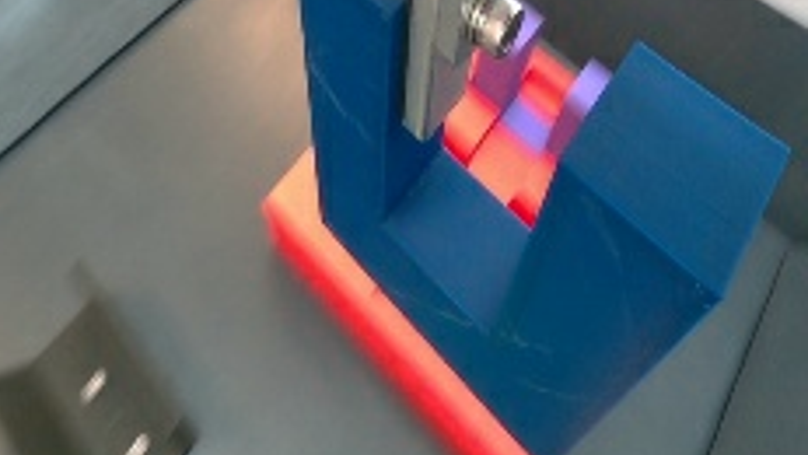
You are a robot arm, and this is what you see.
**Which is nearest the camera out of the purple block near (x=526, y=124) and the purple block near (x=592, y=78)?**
The purple block near (x=592, y=78).

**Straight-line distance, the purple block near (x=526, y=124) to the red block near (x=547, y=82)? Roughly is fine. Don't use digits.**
Three centimetres.

